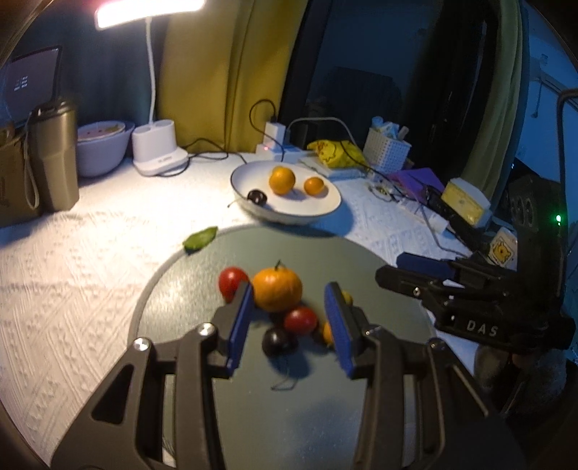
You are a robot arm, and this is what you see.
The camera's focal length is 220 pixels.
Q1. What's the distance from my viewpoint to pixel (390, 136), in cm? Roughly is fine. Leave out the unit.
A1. 50

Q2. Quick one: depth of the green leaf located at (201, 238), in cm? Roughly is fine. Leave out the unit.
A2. 24

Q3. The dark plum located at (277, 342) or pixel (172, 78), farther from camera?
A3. pixel (172, 78)

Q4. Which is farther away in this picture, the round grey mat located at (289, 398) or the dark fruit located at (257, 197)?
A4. dark fruit

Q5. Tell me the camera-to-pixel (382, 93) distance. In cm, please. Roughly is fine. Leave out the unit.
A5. 63

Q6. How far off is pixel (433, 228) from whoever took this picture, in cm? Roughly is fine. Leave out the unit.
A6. 39

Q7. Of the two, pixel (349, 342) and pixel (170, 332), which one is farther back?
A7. pixel (170, 332)

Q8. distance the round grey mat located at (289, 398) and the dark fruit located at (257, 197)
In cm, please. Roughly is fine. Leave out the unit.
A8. 24

